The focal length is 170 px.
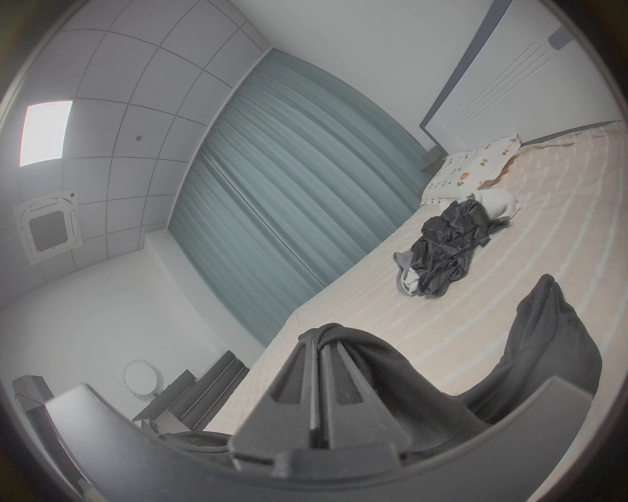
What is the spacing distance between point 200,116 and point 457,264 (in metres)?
2.809

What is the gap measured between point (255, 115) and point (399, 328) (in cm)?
237.0

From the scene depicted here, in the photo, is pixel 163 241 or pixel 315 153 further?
pixel 163 241

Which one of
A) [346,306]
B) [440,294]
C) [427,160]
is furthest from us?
[427,160]

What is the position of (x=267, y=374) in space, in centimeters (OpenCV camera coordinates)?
(-24.6, 66.5, 77.1)

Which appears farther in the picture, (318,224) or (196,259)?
(196,259)

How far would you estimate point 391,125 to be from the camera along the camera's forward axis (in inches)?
51.20

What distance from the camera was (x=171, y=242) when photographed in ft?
8.208

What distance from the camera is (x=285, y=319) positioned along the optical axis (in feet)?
7.352

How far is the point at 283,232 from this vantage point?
1897 mm

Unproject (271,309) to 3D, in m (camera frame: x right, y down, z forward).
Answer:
(-0.582, 0.817, 2.271)

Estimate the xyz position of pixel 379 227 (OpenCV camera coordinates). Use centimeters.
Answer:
(64.8, -23.0, 158.8)

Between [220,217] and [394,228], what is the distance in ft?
7.029

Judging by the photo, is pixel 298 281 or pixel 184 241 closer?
pixel 298 281

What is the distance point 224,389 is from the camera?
1.688 meters

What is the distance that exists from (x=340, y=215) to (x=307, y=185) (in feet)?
1.506

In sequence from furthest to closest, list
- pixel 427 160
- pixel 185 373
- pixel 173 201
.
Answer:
pixel 173 201, pixel 185 373, pixel 427 160

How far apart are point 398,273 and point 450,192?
20.78 inches

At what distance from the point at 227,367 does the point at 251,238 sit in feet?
6.186

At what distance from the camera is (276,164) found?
170.7 centimetres

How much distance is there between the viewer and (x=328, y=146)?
151.8 cm

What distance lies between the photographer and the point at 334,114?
140.9 cm

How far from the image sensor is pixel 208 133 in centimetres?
184.2
